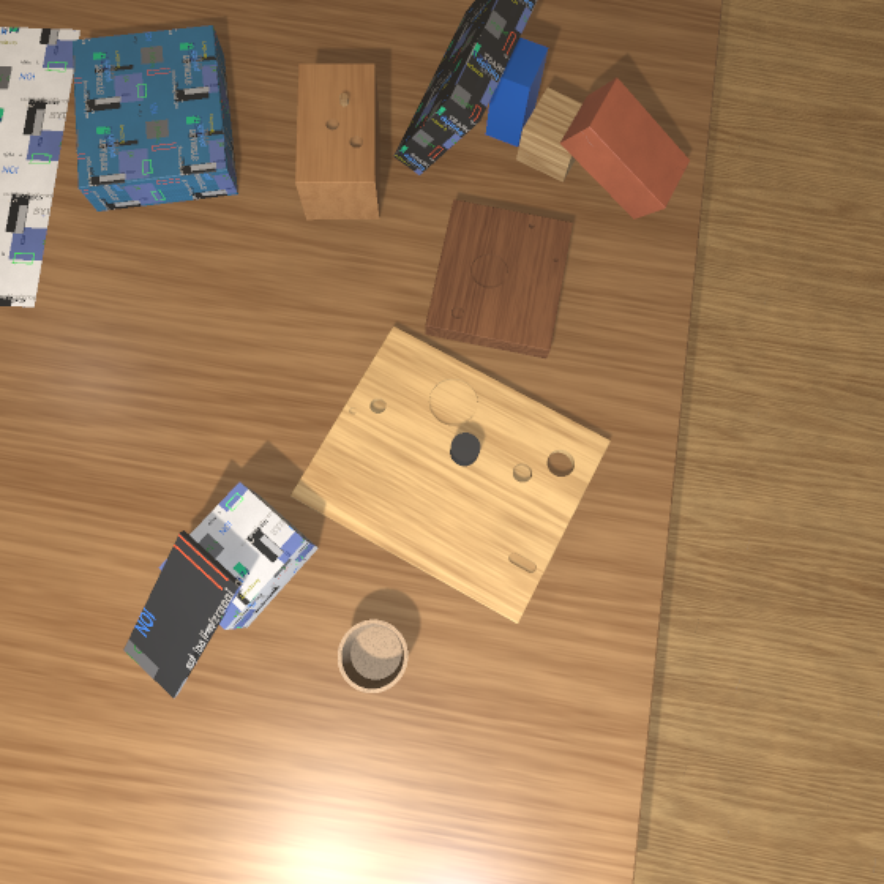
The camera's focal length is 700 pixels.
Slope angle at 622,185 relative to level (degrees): 90°
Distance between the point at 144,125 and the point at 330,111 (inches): 6.7 inches
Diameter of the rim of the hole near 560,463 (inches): 0.9 inches
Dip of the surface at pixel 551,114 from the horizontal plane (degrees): 0°
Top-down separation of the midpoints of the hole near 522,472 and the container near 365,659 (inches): 7.5 inches
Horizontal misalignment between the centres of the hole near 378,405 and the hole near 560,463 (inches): 6.5 inches
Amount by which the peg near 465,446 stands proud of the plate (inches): 0.8 inches
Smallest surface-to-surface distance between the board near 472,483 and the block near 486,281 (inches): 0.4 inches
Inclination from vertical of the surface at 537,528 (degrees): 90°
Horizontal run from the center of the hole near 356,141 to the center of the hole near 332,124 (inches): 1.1 inches
